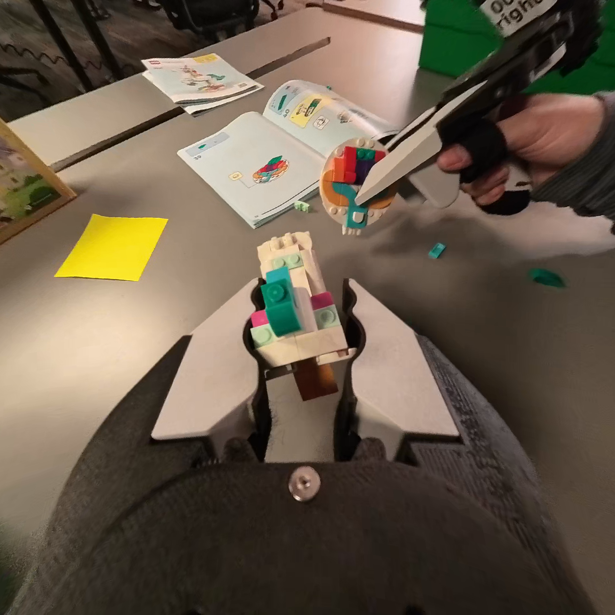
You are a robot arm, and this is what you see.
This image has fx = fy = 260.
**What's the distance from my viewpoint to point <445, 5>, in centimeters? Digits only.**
34.1

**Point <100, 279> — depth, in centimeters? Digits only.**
22.8

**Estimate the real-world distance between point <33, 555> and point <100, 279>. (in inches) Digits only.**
7.3

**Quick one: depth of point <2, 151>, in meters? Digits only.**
0.225

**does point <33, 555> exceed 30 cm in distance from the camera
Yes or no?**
No.

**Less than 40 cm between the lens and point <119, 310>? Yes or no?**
Yes.

